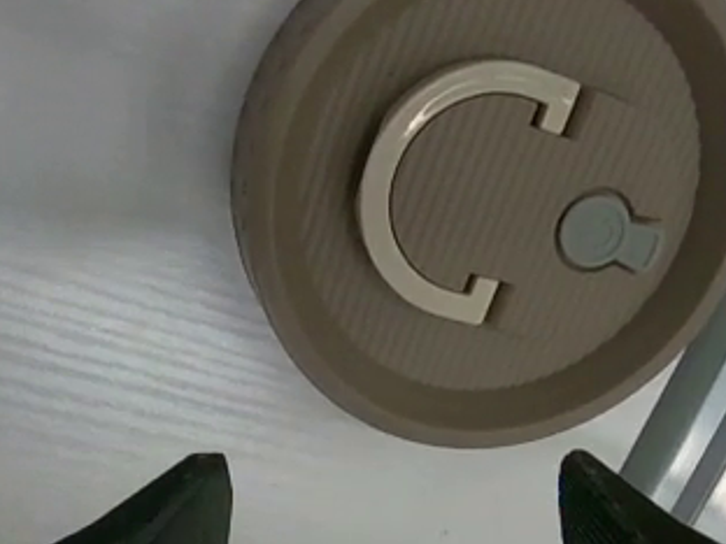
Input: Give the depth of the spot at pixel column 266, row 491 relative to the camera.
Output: 220 mm
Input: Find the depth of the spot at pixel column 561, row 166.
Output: 190 mm
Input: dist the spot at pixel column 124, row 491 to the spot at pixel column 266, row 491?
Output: 34 mm
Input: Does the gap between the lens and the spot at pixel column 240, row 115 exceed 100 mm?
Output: Yes
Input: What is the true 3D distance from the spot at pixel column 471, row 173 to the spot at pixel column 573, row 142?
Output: 23 mm
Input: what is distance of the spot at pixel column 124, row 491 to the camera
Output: 210 mm
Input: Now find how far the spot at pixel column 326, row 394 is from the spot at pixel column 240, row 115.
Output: 60 mm
